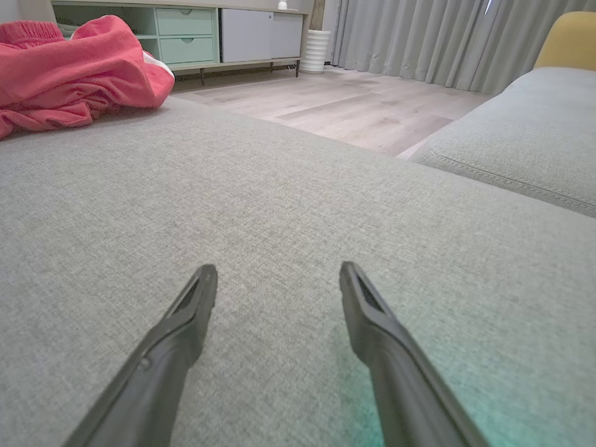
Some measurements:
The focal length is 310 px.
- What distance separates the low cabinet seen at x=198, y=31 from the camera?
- 197.6 centimeters
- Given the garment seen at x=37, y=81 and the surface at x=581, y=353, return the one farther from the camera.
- the garment seen at x=37, y=81
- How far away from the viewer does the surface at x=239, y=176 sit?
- 19.6 centimeters
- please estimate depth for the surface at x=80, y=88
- 25.2 centimeters
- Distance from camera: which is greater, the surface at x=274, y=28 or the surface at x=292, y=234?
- the surface at x=274, y=28
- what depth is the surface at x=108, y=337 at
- 9.2 centimeters
